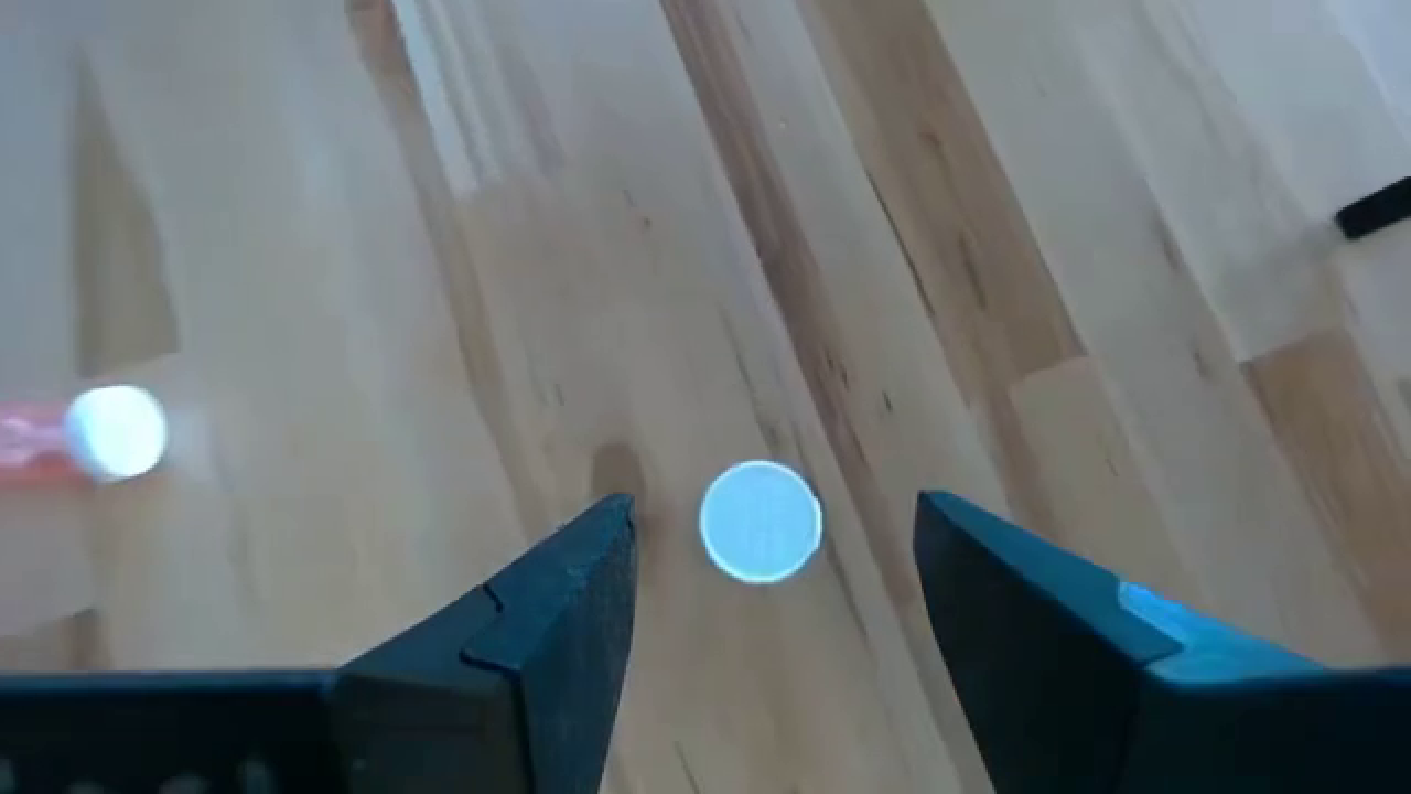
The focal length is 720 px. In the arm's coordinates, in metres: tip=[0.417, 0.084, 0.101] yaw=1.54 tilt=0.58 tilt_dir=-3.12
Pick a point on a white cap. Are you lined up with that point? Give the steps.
White cap: pixel (761, 510)
Where the gripper would land: (776, 529)
Gap right in the picture ~ -0.003 m
Gap up in the picture ~ 0.004 m
Picture right, in the arm's axes = (cos(yaw), sin(yaw)) = (cos(1.54), sin(1.54)) = (0.031, 1.000)
Picture up, in the arm's axes = (-sin(yaw), cos(yaw)) = (-1.000, 0.031)
Move = gap right * picture right + gap up * picture up = -0.003 * (0.031, 1.000) + 0.004 * (-1.000, 0.031) = (-0.004, -0.003) m
Target = tip + move = (0.417, 0.084) + (-0.004, -0.003) = (0.413, 0.081) m
Distance to move = sqrt((-0.004)**2 + (-0.003)**2) = 0.005 m
Lined up (within 0.02 m)? 0.005 < 0.02, so yes
